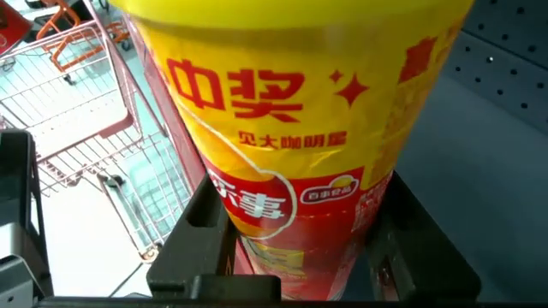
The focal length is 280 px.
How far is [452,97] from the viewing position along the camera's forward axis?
0.310 meters

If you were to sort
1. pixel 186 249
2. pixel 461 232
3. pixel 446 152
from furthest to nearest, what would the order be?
1. pixel 446 152
2. pixel 461 232
3. pixel 186 249

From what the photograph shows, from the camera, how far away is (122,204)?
4.186ft

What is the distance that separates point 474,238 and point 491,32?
20.3 centimetres

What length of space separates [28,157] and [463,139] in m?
0.632

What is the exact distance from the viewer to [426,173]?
0.249 meters

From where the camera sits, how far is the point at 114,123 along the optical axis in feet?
2.121

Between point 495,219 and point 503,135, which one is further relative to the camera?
point 503,135

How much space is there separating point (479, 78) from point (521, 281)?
0.215 metres

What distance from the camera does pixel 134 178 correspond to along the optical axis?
1.360 meters

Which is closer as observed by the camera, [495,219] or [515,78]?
[495,219]

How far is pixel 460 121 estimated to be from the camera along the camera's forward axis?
0.939 ft

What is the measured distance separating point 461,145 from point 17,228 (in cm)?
54.9

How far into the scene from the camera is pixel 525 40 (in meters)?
0.252

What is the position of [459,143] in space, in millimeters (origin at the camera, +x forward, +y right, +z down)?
(268, 178, -11)

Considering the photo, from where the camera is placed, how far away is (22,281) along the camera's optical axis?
358 millimetres

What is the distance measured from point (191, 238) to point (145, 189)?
138.6 centimetres

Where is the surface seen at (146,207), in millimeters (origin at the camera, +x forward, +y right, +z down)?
(1274, -577, 240)

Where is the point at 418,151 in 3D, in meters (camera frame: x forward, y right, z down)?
(0.265, 0.137, -0.003)

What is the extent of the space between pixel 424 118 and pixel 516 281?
0.528ft

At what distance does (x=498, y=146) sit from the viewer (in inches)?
10.30

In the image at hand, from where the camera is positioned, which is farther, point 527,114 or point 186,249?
point 527,114

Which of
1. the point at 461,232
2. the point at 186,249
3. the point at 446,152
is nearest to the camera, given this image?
the point at 186,249
